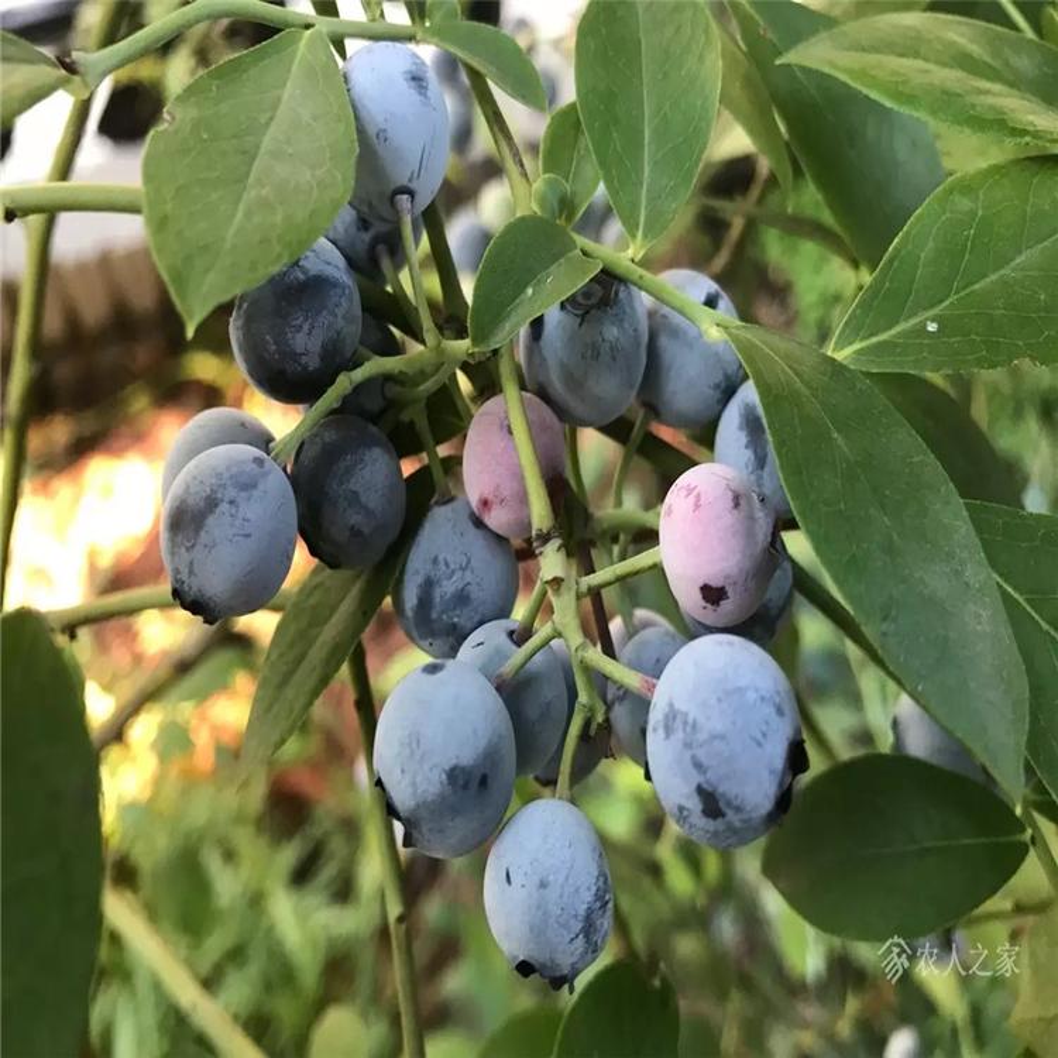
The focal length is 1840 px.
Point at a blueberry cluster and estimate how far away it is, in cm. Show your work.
Location: (473, 552)
Edges: (346, 65), (706, 841)
Size in pixels = √((706 − 346)² + (841 − 65)²) = 855 px
Actual size ≈ 7.5 cm
Distance from the camera = focal length × actual size / size in pixels = 1840 × 7.5 / 855 = 16.1 cm
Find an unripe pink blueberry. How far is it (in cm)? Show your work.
Location: (717, 545)
Edges: (707, 463), (727, 627)
Size in pixels = √((727 − 707)² + (627 − 463)²) = 165 px
Actual size ≈ 1.4 cm
Distance from the camera = focal length × actual size / size in pixels = 1840 × 1.4 / 165 = 15.6 cm
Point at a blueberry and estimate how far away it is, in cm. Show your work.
Location: (722, 739)
Edges: (720, 635), (728, 847)
Size in pixels = √((728 − 720)² + (847 − 635)²) = 212 px
Actual size ≈ 1.7 cm
Distance from the camera = focal length × actual size / size in pixels = 1840 × 1.7 / 212 = 14.8 cm
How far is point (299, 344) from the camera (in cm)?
16.3
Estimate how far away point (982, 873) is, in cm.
20.6
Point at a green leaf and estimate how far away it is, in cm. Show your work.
Location: (895, 545)
Edges: (759, 329), (1022, 782)
Size in pixels = √((1022 − 759)² + (782 − 329)²) = 524 px
Actual size ≈ 4.0 cm
Distance from the camera = focal length × actual size / size in pixels = 1840 × 4.0 / 524 = 14.0 cm
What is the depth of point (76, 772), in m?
0.139
